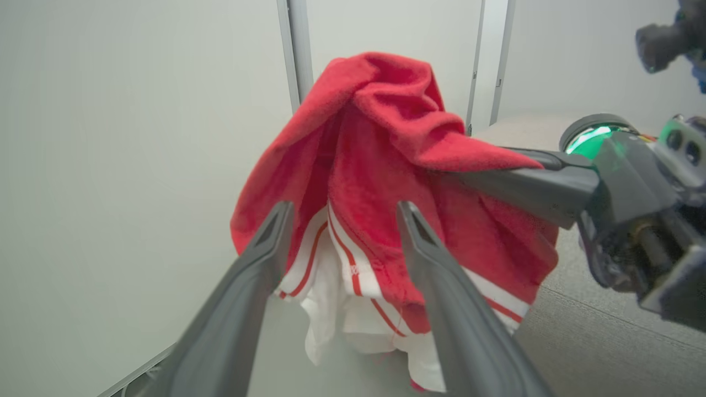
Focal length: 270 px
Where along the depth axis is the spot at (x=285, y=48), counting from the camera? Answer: ~0.597 m
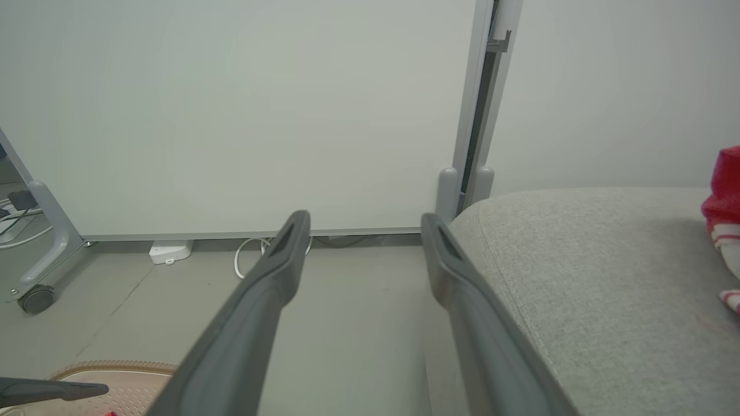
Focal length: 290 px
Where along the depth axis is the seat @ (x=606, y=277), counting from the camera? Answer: ~0.207 m
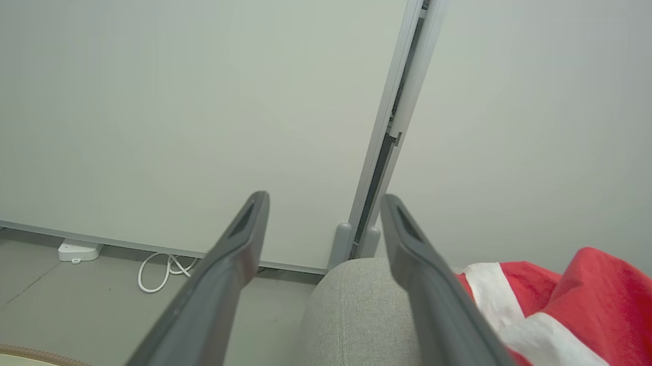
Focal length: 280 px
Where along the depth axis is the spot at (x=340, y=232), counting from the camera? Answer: ~0.763 m
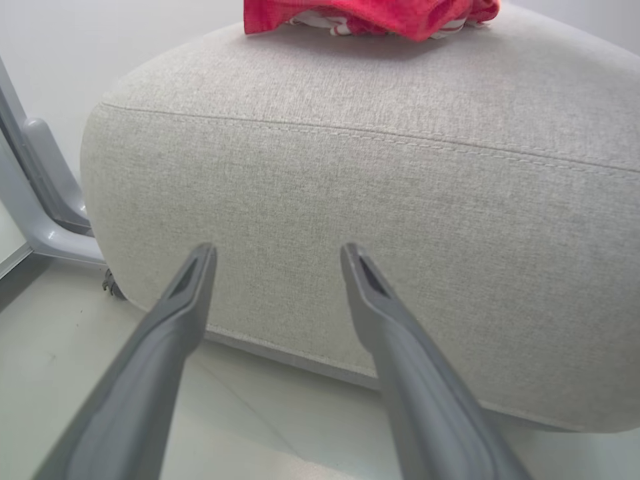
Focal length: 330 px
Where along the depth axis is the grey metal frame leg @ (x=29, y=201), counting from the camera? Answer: ~0.456 m
